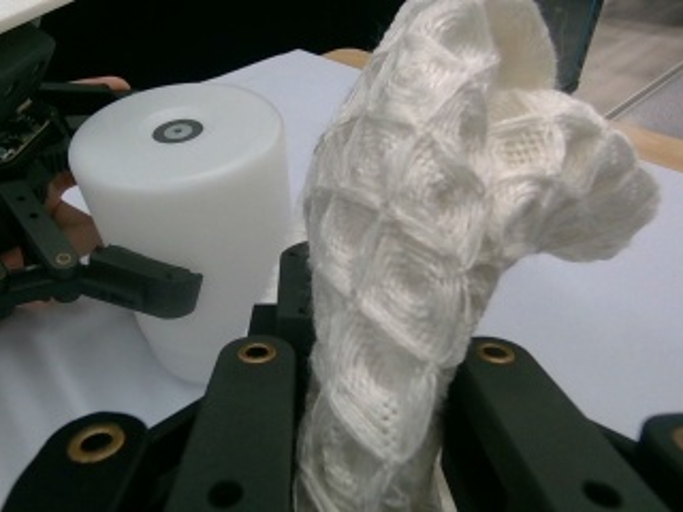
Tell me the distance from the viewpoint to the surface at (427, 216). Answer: About 0.064 m
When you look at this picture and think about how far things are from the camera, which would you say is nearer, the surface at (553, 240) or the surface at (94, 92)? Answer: The surface at (553, 240)
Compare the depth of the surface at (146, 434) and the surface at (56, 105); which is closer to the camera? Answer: The surface at (146, 434)
